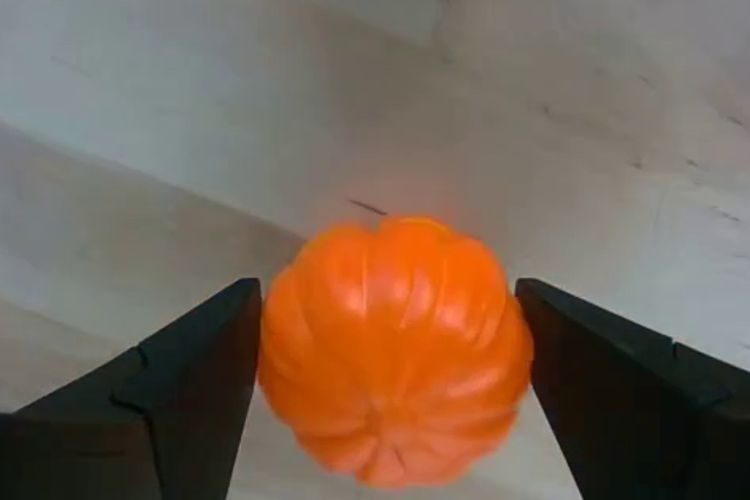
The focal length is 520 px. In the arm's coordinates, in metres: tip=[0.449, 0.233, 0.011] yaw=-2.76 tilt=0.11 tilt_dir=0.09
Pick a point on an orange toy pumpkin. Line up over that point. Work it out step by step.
Orange toy pumpkin: pixel (395, 345)
Going straight down, the gripper lands at: (403, 301)
Gap right in the picture ≈ -0.001 m
Gap up in the picture ≈ 0.004 m
Picture right, in the arm's axes = (cos(yaw), sin(yaw)) = (cos(-2.76), sin(-2.76)) = (-0.928, -0.372)
Picture up, in the arm's axes = (-sin(yaw), cos(yaw)) = (0.372, -0.928)
Move = gap right * picture right + gap up * picture up = -0.001 * (-0.928, -0.372) + 0.004 * (0.372, -0.928) = (0.002, -0.003) m
Goal = tip + move = (0.449, 0.233) + (0.002, -0.003) = (0.451, 0.230) m
Distance to move = sqrt(0.002^2 + (-0.003)^2) = 0.004 m
Lined up to begin with (within 0.02 m)? 0.004 < 0.02, so yes
